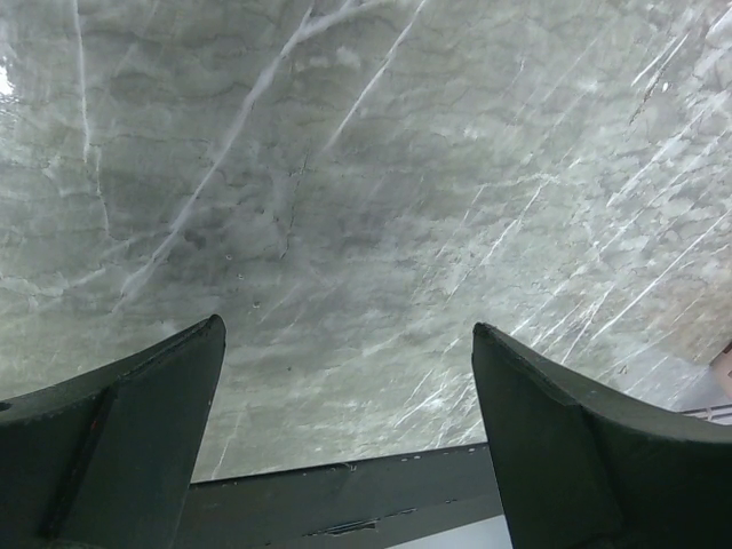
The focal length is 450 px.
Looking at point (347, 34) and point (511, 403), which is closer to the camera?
point (511, 403)

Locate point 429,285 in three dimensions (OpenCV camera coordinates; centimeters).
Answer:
(3.1, 0.4, 21.6)

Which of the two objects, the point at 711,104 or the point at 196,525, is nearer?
the point at 711,104

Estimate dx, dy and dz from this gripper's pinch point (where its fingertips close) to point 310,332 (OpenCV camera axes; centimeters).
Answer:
(-1.9, 0.7, 5.4)

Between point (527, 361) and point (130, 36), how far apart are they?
0.131 metres

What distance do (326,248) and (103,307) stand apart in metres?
0.083

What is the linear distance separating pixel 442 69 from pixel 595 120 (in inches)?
3.42

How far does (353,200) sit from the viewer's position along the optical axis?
17.3 cm

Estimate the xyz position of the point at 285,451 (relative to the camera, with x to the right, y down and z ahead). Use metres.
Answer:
(-0.044, 0.097, 0.248)

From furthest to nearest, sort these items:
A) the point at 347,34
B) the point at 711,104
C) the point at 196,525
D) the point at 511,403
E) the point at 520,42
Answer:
the point at 196,525
the point at 711,104
the point at 520,42
the point at 347,34
the point at 511,403

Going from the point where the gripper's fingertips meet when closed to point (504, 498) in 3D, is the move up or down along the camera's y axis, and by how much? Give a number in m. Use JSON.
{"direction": "down", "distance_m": 0.039}

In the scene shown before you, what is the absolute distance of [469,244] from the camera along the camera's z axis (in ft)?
0.694

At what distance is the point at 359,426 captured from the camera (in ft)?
0.862

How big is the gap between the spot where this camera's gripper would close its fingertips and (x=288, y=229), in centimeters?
4.6

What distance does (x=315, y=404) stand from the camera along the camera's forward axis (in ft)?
0.768

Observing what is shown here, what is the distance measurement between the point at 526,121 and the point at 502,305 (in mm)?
105

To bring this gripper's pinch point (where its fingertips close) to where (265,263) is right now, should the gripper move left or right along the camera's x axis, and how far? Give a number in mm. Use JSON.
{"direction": "left", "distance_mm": 32}

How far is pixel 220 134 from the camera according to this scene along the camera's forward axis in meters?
0.140

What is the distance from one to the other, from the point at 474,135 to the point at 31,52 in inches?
5.64

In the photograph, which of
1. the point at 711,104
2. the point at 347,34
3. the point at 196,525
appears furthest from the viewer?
the point at 196,525

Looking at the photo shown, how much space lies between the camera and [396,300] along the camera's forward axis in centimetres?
21.4

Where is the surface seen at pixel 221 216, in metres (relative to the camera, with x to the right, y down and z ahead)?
(-0.050, -0.021, 0.155)

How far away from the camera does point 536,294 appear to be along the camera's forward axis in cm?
25.7

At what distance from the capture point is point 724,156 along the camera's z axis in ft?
0.831

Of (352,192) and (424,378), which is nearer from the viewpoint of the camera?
(352,192)

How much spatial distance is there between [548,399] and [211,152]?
4.69 inches

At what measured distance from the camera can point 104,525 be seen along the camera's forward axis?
0.082 metres
